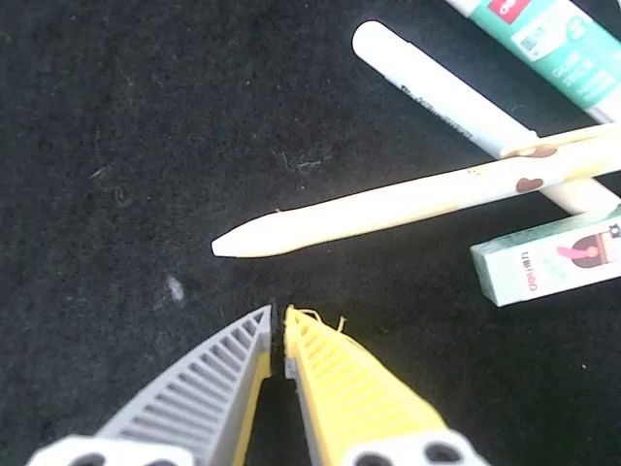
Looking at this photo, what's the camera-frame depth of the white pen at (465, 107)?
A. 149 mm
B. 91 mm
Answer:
A
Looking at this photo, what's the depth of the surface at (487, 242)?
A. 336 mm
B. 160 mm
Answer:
B
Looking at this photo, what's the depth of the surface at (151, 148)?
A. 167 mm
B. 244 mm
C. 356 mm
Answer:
A
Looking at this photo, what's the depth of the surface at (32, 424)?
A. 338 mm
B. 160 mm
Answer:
B
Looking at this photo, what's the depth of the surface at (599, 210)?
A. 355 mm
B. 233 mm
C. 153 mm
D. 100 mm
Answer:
C
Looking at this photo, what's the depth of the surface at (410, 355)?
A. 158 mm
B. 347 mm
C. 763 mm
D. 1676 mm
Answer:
A
